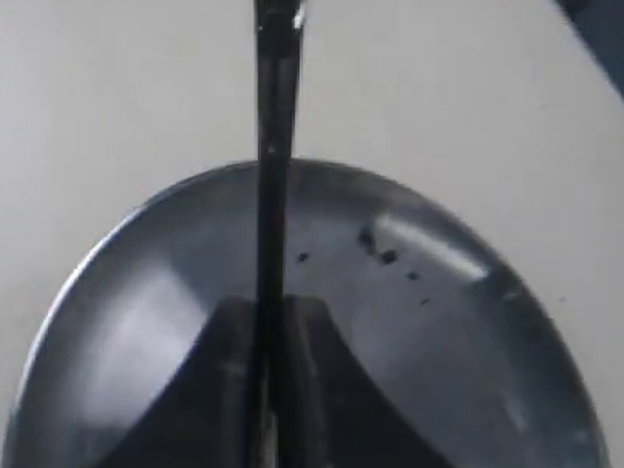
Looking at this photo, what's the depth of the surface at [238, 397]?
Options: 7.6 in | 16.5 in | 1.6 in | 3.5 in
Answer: 3.5 in
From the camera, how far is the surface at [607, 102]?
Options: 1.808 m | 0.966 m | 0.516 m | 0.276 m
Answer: 0.516 m
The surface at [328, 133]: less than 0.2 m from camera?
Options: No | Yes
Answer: No
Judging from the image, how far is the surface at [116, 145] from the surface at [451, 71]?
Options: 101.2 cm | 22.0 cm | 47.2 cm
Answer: 22.0 cm
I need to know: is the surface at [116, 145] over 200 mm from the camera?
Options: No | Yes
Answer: Yes
